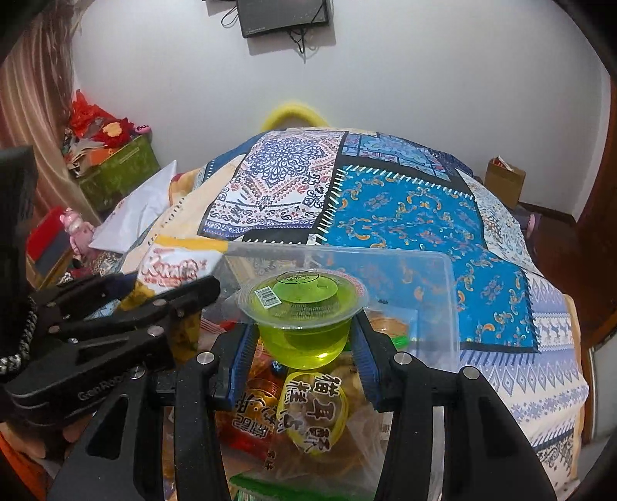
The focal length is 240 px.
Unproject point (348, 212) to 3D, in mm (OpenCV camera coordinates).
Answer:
(58, -54, 294)

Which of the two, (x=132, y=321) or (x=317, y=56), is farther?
(x=317, y=56)

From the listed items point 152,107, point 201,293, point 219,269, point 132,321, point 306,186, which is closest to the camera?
point 132,321

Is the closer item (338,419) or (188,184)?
(338,419)

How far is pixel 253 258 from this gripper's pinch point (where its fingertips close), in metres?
0.07

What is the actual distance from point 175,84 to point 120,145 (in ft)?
1.65

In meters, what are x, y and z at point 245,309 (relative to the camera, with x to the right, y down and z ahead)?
(-0.024, 0.023, 0.101)

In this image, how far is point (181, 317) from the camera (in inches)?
4.44

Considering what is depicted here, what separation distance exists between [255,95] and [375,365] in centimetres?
129.4

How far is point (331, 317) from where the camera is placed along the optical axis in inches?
3.63

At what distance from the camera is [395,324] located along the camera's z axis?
15.0cm

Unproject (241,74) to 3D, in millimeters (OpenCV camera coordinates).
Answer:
(-303, -915, 920)

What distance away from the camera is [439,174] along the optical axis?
1.107 ft

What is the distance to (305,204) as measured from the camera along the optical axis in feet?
1.00

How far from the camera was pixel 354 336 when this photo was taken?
9.6cm

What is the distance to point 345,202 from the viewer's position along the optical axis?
0.30 metres

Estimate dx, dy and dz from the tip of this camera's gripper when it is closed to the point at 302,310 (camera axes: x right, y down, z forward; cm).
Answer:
(-0.1, -1.4, -3.3)

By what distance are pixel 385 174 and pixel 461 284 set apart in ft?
0.66

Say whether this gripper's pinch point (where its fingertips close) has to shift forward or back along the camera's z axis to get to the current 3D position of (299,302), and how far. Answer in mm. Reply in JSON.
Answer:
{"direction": "back", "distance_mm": 29}

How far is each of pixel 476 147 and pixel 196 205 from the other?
1.34 m

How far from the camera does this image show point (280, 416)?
0.09 metres

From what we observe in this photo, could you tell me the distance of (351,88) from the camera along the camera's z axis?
907 mm

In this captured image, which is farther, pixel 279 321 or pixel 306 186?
pixel 306 186

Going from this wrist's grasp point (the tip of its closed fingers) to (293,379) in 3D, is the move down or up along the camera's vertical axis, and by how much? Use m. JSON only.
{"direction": "down", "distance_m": 0.024}

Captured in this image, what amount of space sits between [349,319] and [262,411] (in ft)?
0.33

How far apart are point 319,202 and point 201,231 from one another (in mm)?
167

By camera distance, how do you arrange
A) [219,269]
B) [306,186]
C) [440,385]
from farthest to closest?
1. [306,186]
2. [219,269]
3. [440,385]
